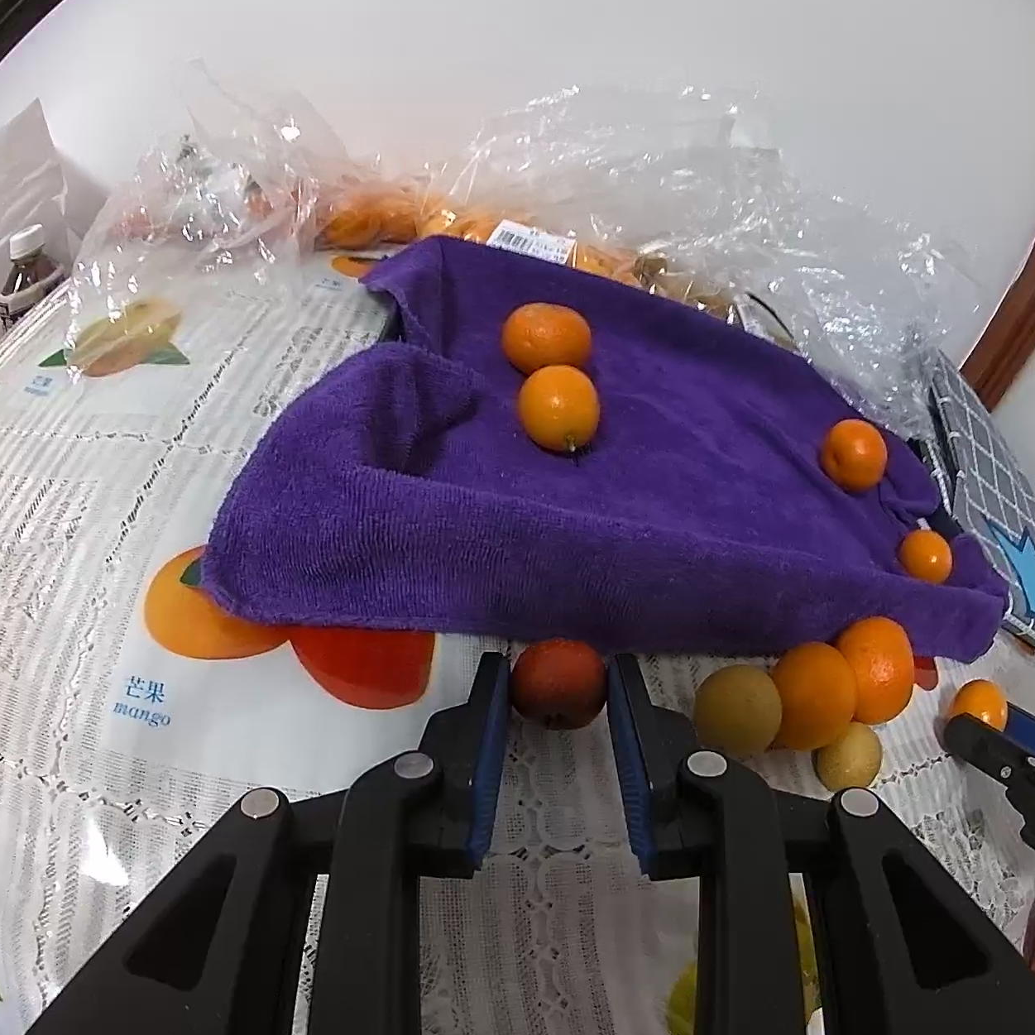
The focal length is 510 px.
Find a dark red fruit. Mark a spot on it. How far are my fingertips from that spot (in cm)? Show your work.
Where the fingertips would meet: at (556, 672), depth ≈ 13.1 cm
Dark red fruit: at (559, 681), depth ≈ 11.1 cm
Forward = object depth - fingertip depth = 11.1 - 13.1 = -2.0 cm
Right of the fingertips ≈ 0.1 cm
Down from the fingertips ≈ -0.3 cm
Straight-line distance = √(forward² + right² + down²) = √((-2.0)² + 0.1² + (-0.3)²) = 2.0 cm
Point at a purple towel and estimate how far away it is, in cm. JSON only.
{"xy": [649, 536], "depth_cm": 13.4}
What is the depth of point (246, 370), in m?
0.18
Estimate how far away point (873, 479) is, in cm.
25.2
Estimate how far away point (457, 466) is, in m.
0.17
